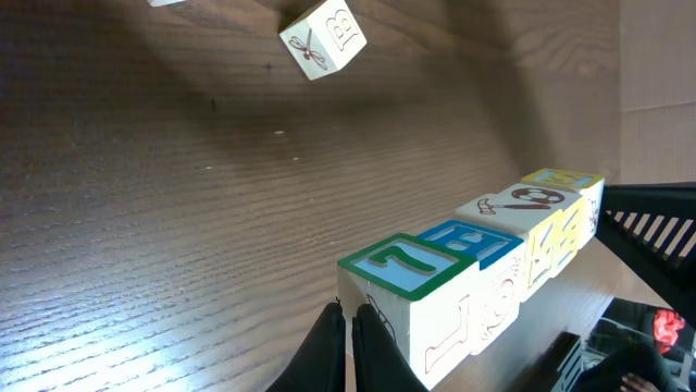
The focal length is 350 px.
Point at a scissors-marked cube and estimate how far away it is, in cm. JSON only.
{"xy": [322, 38], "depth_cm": 17.8}
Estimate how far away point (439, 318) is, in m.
0.09
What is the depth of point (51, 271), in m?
0.13
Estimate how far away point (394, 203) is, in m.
0.27
